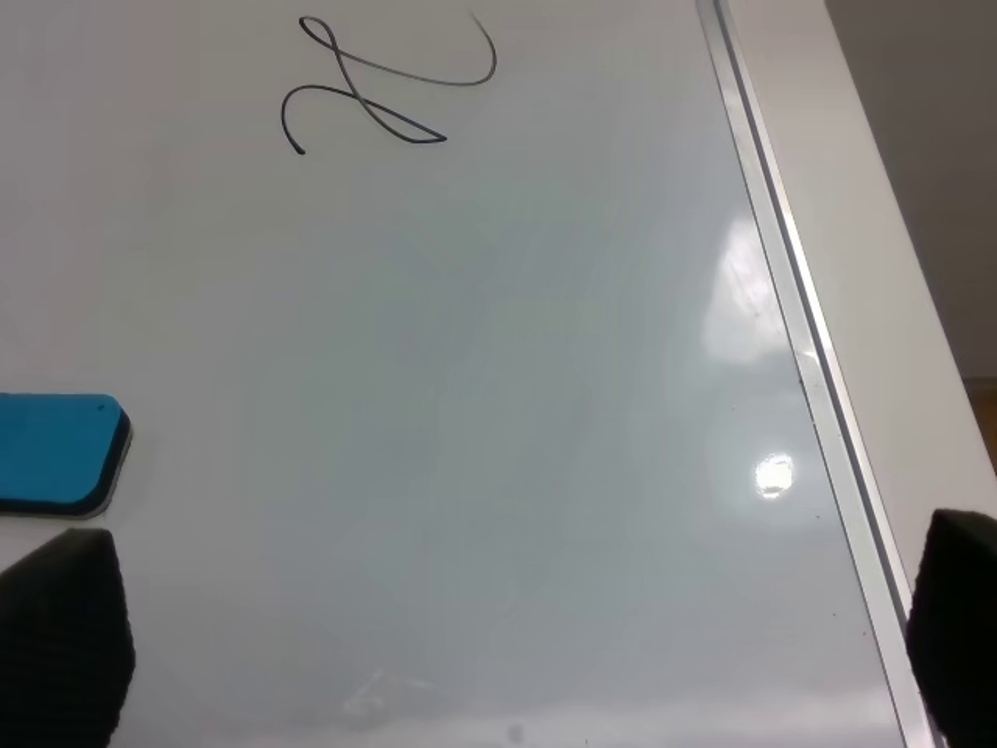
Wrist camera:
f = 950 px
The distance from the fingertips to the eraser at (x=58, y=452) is 14 inches.
